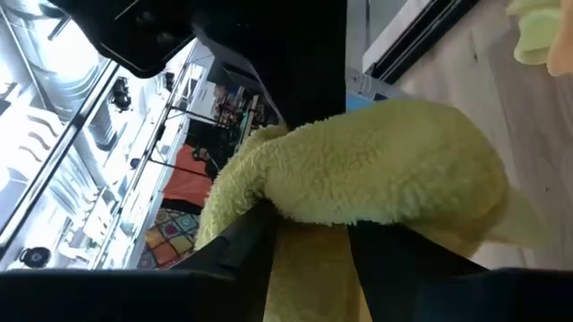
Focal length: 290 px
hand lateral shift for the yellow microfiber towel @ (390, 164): 1.9 cm right
